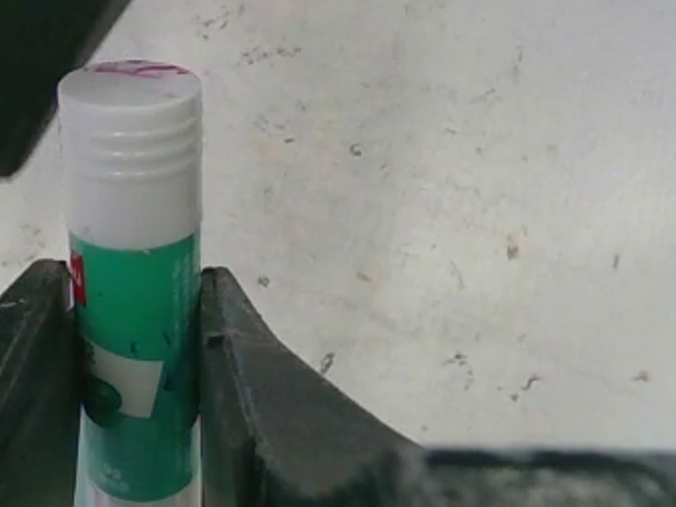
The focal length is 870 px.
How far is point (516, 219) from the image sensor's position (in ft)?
1.331

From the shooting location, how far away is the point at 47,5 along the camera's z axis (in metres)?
0.151

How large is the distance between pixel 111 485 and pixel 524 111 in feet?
1.100

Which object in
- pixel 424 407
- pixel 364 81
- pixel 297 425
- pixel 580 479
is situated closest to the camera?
pixel 580 479

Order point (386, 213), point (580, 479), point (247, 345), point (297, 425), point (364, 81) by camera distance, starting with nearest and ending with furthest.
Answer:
point (580, 479) < point (297, 425) < point (247, 345) < point (386, 213) < point (364, 81)

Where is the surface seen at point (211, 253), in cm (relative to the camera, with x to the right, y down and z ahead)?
(-5.7, 0.0, 38.8)

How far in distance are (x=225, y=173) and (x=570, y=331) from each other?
0.533ft

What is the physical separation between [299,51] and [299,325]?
0.142 metres

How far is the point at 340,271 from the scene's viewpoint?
1.277 ft

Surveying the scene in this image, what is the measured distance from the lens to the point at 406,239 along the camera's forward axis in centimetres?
39.8

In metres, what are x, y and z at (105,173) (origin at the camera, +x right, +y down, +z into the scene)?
(-0.031, -0.010, 0.111)

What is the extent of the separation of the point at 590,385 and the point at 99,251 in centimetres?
29.9

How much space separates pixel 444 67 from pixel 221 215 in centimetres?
13.3

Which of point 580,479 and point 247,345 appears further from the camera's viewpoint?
point 247,345

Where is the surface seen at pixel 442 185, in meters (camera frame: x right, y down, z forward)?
(0.045, -0.031, 0.409)

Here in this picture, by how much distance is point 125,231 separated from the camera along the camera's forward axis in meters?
0.115

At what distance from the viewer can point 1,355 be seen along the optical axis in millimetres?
96

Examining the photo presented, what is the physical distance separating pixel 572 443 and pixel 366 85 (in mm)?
183

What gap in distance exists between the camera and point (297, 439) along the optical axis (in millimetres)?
79

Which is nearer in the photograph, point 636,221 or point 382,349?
point 382,349

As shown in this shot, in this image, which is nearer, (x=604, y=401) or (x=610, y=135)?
(x=604, y=401)

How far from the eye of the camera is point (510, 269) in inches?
15.61

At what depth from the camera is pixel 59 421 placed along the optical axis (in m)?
0.120
